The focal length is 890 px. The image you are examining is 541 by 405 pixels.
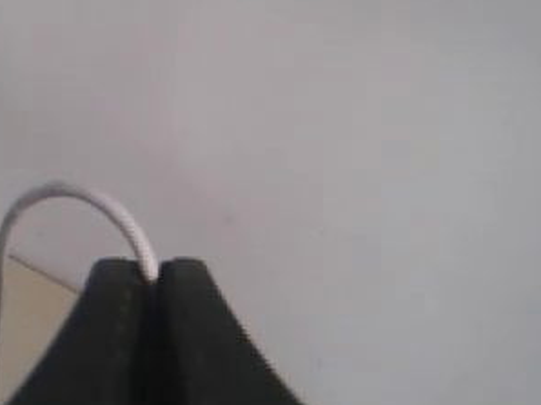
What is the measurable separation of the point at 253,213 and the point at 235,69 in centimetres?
10.6

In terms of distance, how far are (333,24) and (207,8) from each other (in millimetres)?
88

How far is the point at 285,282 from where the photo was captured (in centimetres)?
64.2

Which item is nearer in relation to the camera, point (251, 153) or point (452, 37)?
point (452, 37)

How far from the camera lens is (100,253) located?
74.5cm

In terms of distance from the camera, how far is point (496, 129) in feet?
1.68

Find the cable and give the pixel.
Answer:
(55,189)

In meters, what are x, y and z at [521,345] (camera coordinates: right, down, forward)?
(0.144, 0.081, 0.570)

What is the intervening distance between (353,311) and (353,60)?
0.18 m

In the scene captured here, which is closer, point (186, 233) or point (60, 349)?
point (60, 349)

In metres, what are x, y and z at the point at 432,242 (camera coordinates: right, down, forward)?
(0.096, 0.022, 0.566)

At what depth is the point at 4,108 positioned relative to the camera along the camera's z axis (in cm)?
71.4

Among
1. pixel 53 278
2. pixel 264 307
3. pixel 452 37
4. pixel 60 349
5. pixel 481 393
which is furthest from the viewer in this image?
pixel 53 278

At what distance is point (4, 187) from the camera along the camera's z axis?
761mm

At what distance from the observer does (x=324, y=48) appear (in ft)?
1.77

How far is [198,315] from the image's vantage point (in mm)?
102

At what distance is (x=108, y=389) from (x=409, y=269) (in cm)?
50.8

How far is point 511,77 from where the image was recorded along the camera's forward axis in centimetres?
49.3
